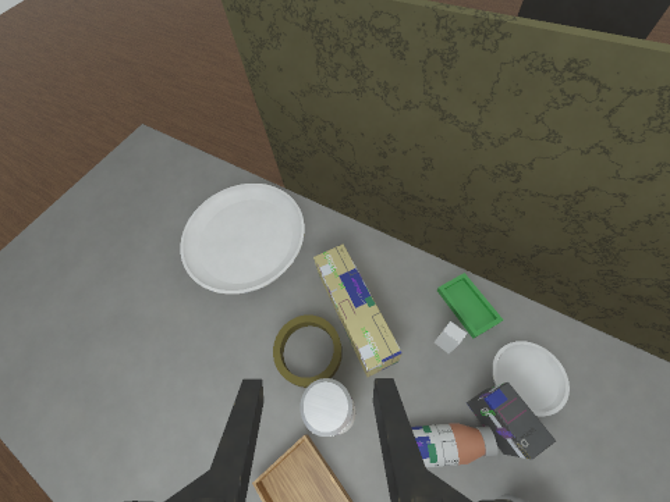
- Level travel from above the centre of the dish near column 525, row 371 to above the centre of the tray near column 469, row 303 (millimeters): 114 millimetres
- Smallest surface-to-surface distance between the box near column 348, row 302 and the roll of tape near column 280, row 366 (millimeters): 13 millimetres
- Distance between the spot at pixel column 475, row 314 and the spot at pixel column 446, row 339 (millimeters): 82 millimetres
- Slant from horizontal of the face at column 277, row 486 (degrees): 0 deg
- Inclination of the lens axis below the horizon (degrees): 63 deg
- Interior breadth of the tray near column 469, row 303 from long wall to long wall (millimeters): 36 millimetres
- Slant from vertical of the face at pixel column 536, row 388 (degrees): 90 deg
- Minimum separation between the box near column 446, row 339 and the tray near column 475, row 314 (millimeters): 26 millimetres
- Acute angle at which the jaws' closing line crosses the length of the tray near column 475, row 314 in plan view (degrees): 63 deg
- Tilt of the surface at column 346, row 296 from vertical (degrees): 90 deg
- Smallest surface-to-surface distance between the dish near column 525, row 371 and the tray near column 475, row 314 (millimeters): 27 millimetres
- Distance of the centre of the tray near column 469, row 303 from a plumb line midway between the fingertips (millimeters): 228 millimetres
